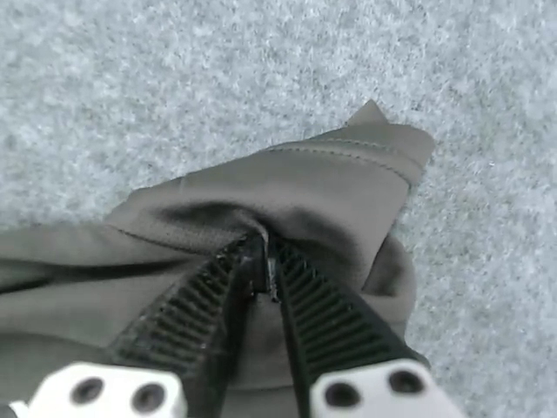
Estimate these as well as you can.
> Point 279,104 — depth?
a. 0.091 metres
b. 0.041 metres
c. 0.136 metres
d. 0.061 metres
c. 0.136 metres
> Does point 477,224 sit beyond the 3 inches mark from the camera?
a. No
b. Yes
b. Yes
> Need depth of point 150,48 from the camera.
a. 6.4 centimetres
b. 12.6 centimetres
b. 12.6 centimetres
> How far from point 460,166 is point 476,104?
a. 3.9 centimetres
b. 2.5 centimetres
b. 2.5 centimetres
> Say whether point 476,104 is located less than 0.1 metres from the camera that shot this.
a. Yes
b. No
b. No
